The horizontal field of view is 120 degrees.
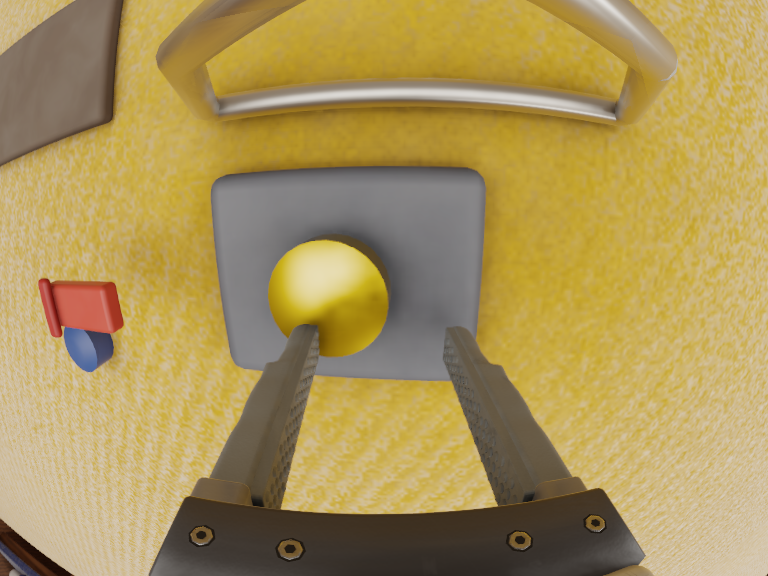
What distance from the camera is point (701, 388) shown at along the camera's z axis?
8.42 inches

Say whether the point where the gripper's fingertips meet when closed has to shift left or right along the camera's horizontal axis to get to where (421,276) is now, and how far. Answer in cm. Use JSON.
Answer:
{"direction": "right", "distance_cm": 2.0}

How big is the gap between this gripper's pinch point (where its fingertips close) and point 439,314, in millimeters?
39

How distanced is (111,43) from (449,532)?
316 mm

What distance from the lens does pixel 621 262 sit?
19.3cm

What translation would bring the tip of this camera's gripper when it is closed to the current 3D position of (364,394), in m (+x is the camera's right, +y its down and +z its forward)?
(-0.012, 0.045, 0.069)

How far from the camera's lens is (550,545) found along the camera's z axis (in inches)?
1.79

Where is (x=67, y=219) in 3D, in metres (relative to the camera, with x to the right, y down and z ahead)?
(-0.260, -0.056, 0.218)

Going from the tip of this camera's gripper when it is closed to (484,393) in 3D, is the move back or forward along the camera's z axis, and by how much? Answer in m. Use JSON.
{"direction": "back", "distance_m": 0.055}

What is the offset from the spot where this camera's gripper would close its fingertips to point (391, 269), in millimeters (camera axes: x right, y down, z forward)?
(5, -34, 17)

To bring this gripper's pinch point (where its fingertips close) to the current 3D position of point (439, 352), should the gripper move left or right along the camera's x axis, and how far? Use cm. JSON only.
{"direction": "right", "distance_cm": 3.1}

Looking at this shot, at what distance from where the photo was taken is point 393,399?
9.23 inches

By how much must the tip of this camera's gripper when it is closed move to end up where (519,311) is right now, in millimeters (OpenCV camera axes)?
(82, -11, 42)

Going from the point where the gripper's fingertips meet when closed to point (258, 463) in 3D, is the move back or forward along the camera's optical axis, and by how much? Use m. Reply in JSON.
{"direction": "back", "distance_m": 0.089}

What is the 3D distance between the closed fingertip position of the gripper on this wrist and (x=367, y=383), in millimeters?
76

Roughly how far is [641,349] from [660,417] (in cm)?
7.8

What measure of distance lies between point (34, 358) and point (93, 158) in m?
0.259

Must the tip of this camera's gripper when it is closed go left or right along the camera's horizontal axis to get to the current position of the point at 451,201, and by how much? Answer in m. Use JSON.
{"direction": "right", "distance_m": 0.033}

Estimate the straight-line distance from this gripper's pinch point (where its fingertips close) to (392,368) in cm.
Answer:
4.0

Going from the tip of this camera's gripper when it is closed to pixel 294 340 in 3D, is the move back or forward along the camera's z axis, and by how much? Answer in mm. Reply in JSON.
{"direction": "back", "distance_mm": 22}
